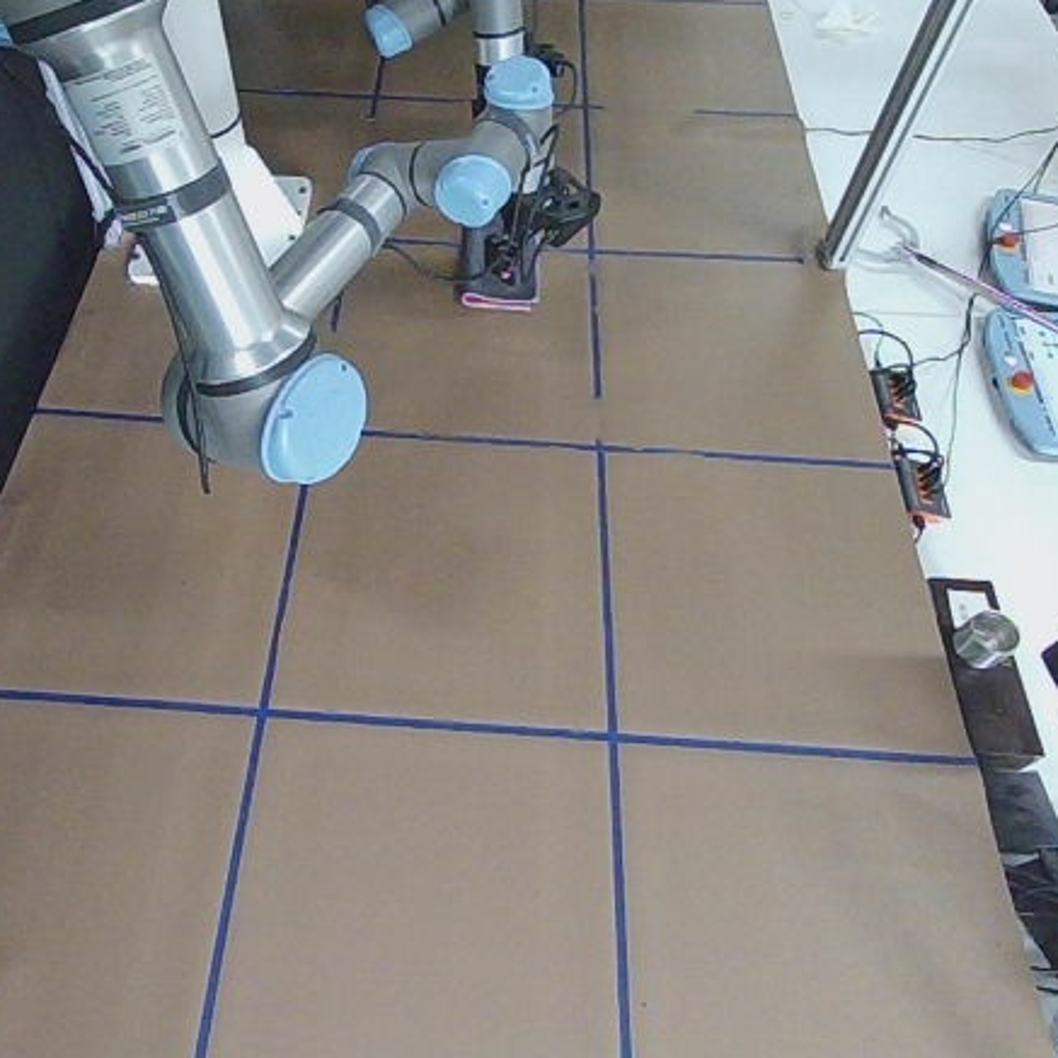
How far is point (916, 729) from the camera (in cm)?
100.7
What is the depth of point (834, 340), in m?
1.350
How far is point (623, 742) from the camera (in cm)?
100.3
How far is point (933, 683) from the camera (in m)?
1.038
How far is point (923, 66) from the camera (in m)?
1.151
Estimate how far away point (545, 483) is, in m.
1.200
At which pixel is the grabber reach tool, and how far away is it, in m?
(901, 238), 1.626 m
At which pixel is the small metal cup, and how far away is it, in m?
(984, 640), 1.080 m
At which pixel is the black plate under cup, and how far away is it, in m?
(996, 705), 1.064 m
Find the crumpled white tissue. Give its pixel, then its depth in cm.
(838, 25), 203.6 cm
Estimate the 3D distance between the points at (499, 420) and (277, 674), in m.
0.464
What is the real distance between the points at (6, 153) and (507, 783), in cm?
110.8
